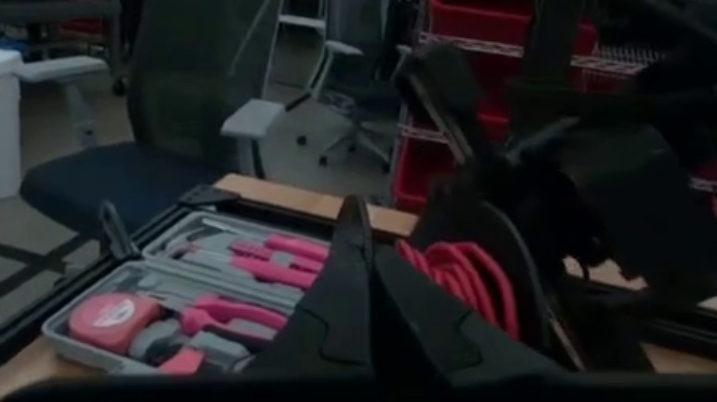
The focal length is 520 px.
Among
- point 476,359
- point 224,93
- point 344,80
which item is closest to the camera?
point 476,359

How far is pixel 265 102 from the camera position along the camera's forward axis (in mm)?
1298

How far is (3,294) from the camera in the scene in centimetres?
159.5

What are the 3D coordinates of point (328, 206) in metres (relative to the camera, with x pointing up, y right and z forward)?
(-0.008, -0.044, 0.731)

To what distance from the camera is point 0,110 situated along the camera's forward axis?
200.4 cm

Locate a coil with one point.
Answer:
[467,279]

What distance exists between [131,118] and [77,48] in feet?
8.262

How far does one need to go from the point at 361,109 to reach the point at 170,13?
172.0 cm

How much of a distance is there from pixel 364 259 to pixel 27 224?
2321mm

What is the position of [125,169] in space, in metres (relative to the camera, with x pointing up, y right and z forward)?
(0.084, -0.633, 1.360)

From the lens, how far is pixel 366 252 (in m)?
0.099

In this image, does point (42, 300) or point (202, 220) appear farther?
point (202, 220)

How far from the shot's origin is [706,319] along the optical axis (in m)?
0.591

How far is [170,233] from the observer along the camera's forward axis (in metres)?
0.557

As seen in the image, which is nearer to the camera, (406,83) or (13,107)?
(406,83)

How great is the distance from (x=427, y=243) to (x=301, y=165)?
2.776 meters

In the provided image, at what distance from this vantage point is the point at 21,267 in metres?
1.740

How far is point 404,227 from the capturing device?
2.321ft
